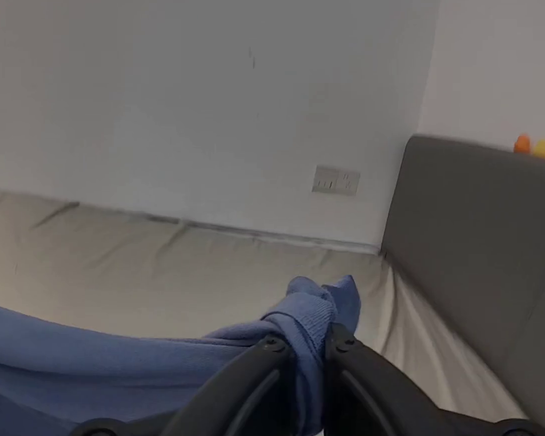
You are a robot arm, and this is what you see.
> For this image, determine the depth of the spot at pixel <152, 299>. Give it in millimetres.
622
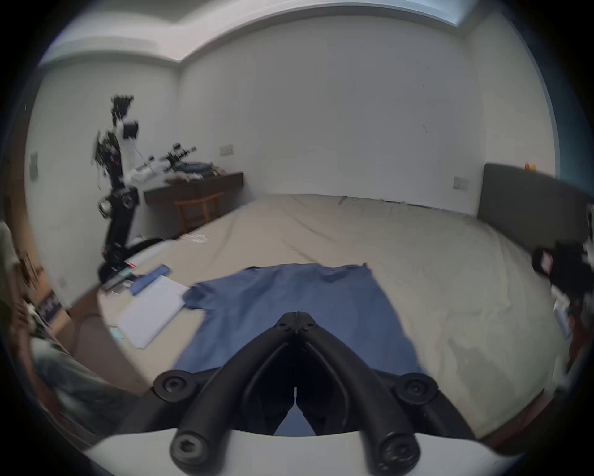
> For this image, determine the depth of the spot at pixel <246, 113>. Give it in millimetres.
1319
